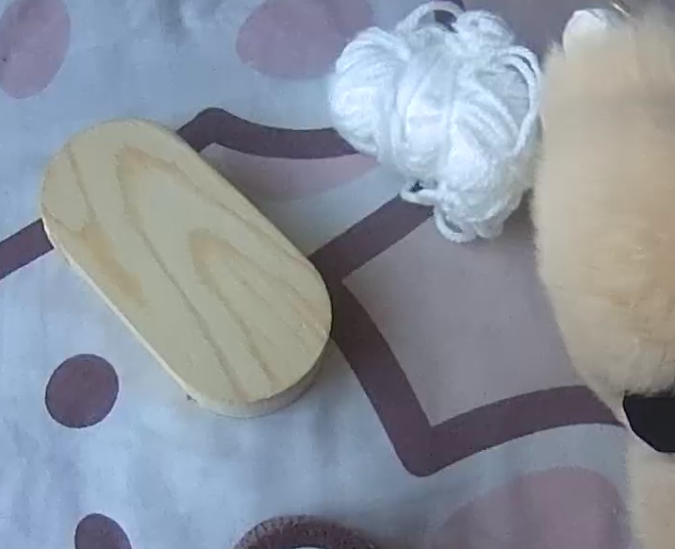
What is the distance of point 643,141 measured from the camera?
105 mm

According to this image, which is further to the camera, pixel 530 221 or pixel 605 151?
pixel 530 221

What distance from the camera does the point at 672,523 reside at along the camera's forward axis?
0.134 meters

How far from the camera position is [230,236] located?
0.177m

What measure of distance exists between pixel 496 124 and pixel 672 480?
0.099 metres

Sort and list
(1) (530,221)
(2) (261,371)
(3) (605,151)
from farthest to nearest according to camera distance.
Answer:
(1) (530,221), (2) (261,371), (3) (605,151)

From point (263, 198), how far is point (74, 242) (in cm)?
5.8

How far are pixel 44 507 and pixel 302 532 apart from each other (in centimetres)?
7.8

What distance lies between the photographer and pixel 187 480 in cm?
17.6

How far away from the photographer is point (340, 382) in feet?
0.621

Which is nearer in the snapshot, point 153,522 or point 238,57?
point 153,522

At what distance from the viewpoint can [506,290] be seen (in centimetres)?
20.4

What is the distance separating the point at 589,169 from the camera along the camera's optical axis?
0.365 feet

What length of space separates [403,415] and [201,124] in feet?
0.354

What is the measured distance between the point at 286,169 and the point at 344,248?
31 mm

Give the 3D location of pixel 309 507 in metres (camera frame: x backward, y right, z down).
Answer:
(-0.177, -0.007, 0.061)

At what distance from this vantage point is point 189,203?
0.180 meters

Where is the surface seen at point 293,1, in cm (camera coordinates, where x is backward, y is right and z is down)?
(-23.7, -1.4, -9.8)

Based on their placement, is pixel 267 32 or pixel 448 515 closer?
pixel 448 515

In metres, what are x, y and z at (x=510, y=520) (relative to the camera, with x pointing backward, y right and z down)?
(-0.181, 0.048, 0.066)

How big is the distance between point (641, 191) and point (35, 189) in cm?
17.1

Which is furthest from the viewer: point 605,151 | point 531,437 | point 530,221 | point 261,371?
point 530,221

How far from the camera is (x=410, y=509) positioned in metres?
0.179
